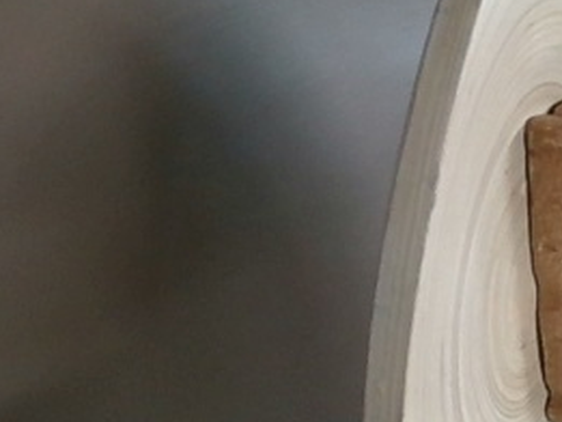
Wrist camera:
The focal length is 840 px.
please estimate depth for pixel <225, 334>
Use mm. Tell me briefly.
Pixel <225, 334> has a depth from the camera of 317 mm.

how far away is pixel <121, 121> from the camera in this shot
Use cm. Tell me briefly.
In camera coordinates, pixel <121, 121> has a depth of 28.4 cm.

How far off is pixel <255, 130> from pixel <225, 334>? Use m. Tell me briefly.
Pixel <225, 334> and pixel <255, 130> are 0.080 m apart.

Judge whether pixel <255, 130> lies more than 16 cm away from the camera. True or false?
true

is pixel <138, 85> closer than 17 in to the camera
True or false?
true

